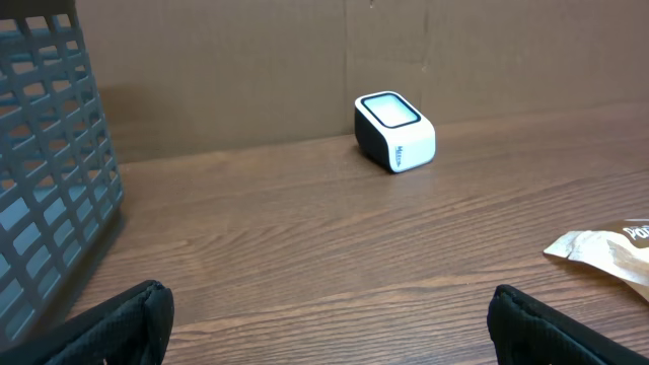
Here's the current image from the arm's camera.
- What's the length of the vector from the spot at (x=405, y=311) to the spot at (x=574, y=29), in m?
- Straight line: 0.658 meters.
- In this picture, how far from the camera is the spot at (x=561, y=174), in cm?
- I'd say 46.5 centimeters.
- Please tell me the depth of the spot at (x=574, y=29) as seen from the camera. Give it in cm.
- I'd estimate 61.7 centimeters.
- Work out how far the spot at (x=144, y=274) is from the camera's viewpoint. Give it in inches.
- Estimated at 13.4 inches.
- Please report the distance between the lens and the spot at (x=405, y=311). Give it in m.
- Roughly 0.285 meters from the viewpoint.
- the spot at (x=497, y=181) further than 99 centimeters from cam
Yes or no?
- No
